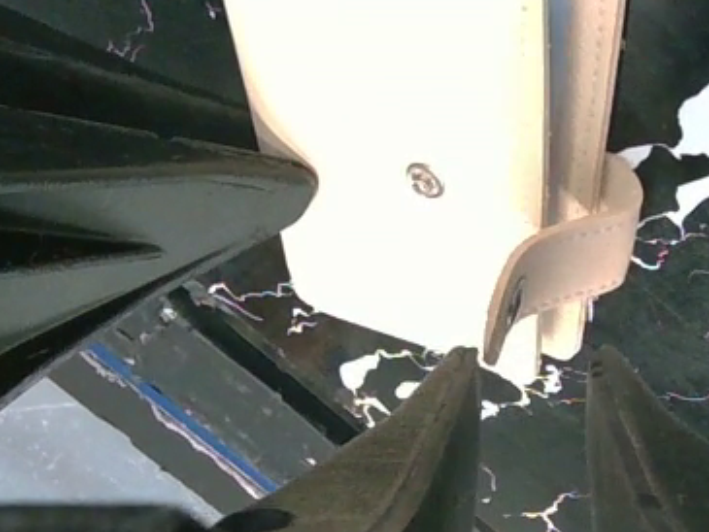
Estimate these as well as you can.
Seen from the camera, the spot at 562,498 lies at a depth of 25.7 cm.
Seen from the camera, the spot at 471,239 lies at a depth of 17.8 cm.
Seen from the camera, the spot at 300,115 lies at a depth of 18.6 cm.
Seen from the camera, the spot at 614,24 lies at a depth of 13.8 cm.
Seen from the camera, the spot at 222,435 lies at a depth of 36.3 cm.
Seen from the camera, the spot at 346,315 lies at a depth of 22.3 cm.
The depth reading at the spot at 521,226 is 16.6 cm.
